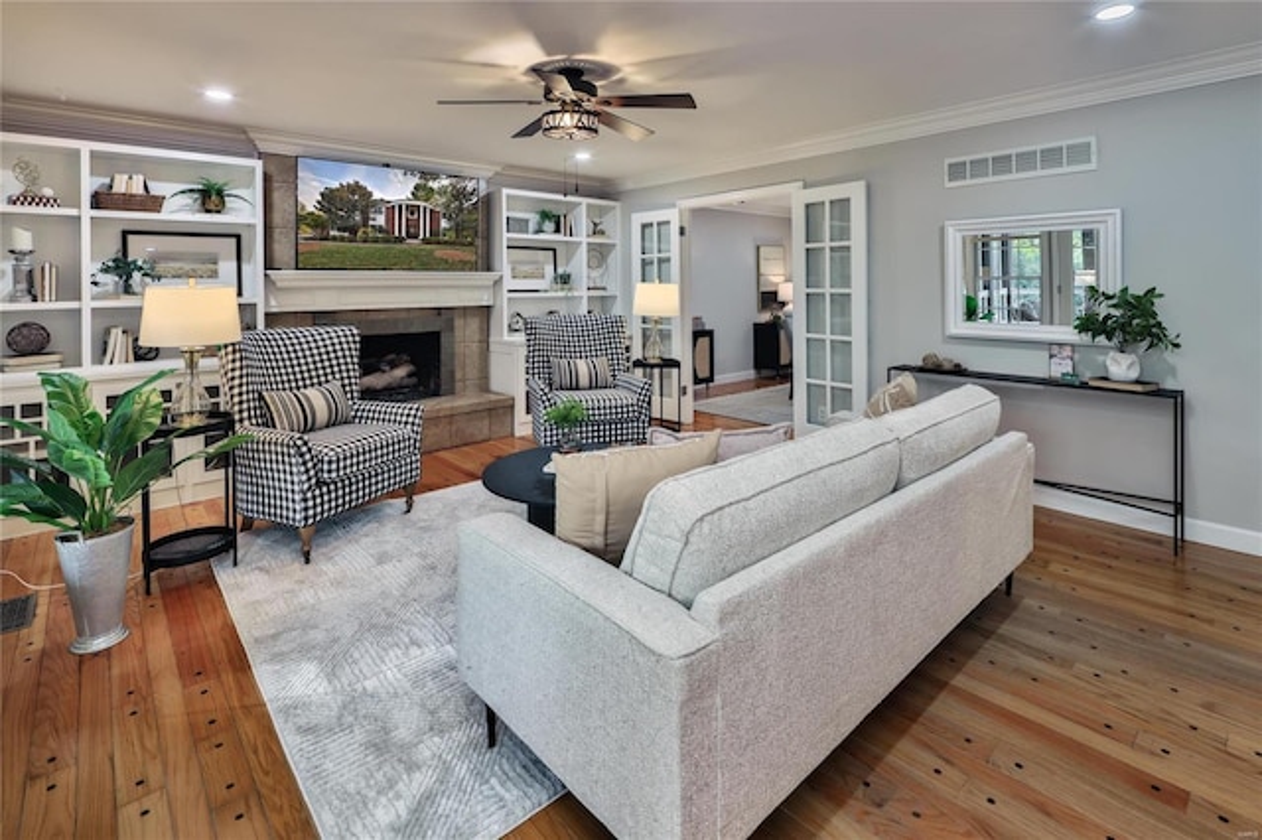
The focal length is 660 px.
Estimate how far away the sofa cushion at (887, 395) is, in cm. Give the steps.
Endpoints: (864, 411), (917, 395)
Physical size ≈ 22.9 cm
Apparent size = √((917 − 864)² + (411 − 395)²) = 55 px
Depth = focal length × physical size / apparent size = 660 × 22.9 / 55 = 274.8 cm
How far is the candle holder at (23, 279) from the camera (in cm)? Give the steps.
Endpoints: (21, 251), (21, 302)
Physical size ≈ 29.6 cm
Apparent size = 302 − 251 = 51 px
Depth = focal length × physical size / apparent size = 660 × 29.6 / 51 = 383.1 cm
